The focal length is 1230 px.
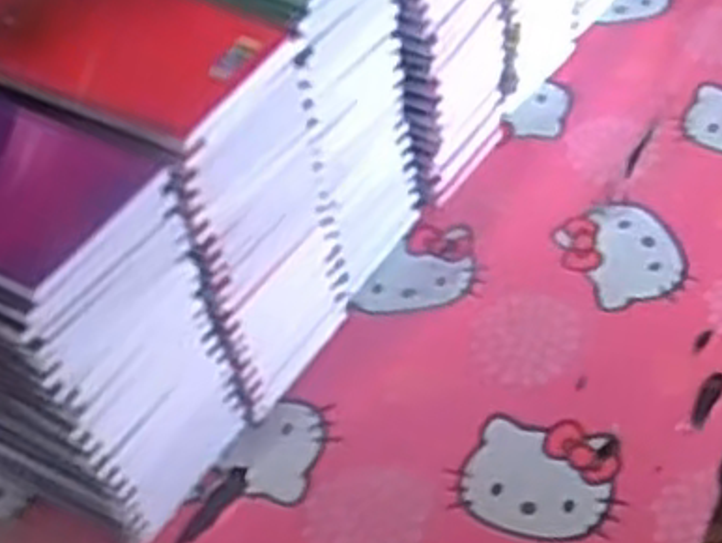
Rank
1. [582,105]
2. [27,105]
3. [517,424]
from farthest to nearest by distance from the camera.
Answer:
[582,105], [517,424], [27,105]

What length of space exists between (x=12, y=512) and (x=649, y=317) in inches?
14.73

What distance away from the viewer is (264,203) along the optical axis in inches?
23.74

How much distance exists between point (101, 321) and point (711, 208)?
0.417 metres

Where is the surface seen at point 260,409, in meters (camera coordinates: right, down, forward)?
(-0.056, 0.077, 0.697)

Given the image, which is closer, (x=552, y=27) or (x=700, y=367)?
(x=700, y=367)

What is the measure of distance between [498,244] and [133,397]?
0.272 meters

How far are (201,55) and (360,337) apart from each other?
0.767 feet

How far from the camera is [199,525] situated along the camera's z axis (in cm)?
65.6

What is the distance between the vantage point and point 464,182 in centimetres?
80.4

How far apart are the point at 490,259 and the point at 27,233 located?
0.333m

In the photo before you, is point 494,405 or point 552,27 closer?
point 494,405

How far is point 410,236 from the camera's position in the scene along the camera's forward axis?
0.795m

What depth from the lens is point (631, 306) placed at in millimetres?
730

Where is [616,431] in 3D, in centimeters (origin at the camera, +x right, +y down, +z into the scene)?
(13.9, 8.7, 66.7)

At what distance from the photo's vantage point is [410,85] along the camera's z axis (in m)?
0.724

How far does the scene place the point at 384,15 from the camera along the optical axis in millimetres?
666

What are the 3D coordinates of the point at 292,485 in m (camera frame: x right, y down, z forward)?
(-0.036, 0.115, 0.667)

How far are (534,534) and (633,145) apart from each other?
0.324 m

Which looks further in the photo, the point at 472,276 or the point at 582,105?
the point at 582,105

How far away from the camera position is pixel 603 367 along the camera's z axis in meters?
0.698

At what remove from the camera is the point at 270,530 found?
64.9 centimetres

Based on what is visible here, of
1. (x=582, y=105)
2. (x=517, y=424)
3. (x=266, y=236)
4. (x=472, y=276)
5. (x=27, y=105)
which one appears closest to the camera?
(x=27, y=105)
